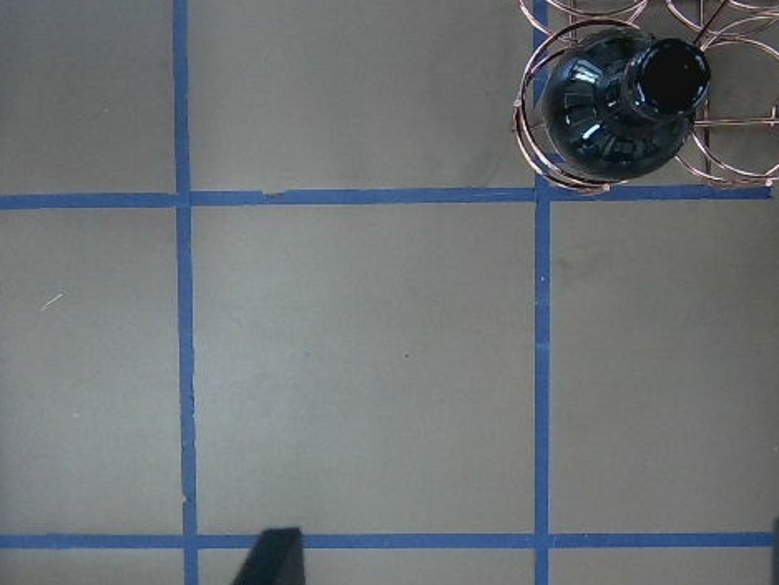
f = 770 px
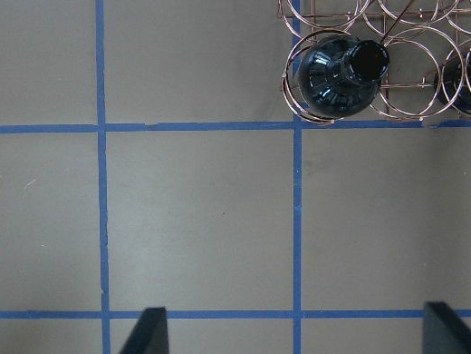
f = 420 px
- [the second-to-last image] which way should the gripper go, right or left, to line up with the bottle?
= right
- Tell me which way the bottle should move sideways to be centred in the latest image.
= left
